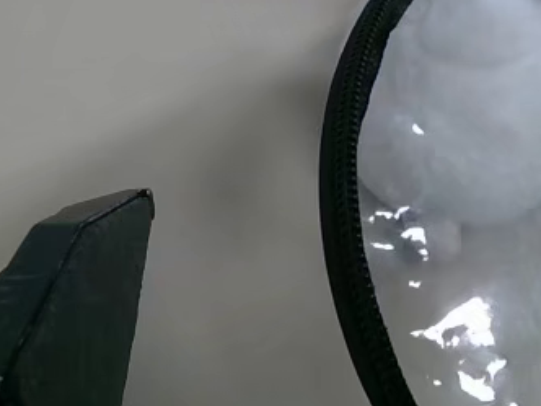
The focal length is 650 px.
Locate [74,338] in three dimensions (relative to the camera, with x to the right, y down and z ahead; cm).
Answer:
(-2.1, 1.5, 7.3)

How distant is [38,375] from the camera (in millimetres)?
65

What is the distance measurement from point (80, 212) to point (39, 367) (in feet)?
0.087

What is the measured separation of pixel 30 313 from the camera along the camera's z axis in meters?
0.065

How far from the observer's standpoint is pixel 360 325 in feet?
0.329

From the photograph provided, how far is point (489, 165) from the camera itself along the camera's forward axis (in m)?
0.156

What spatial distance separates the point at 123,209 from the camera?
92 millimetres

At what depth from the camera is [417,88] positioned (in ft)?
0.509

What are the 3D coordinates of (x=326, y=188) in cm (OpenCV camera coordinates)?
(0.9, -0.2, 10.6)

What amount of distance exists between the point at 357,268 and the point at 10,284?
0.169ft

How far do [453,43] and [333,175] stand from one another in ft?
0.219

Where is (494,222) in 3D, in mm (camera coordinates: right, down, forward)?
(59, 5, 168)

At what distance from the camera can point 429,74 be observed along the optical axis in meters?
0.154

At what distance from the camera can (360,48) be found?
112 mm

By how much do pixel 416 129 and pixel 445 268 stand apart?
1.71 inches

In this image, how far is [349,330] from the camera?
0.101m
